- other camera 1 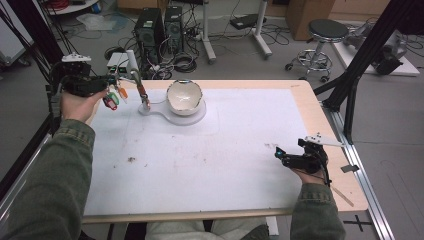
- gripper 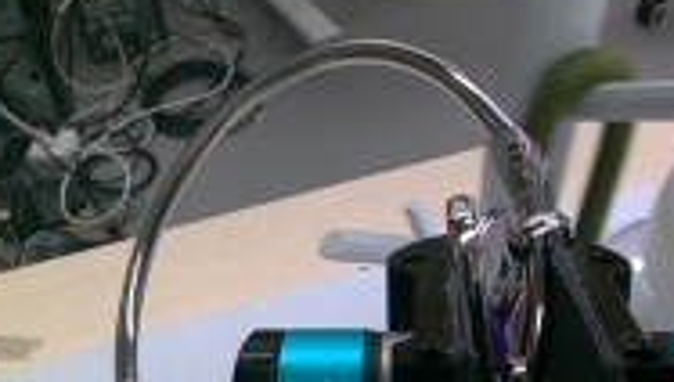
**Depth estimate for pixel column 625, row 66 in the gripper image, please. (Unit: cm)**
about 15.3 centimeters

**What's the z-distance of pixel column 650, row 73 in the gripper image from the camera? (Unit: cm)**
about 160.9 centimeters

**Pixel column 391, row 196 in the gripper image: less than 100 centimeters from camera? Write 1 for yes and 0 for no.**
1

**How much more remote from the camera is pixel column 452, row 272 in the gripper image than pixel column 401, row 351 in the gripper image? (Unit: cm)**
about 2.1 centimeters

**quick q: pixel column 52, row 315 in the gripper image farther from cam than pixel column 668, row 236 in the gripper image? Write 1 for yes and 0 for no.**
1

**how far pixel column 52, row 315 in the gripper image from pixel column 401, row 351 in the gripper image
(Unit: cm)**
about 34.8 centimeters

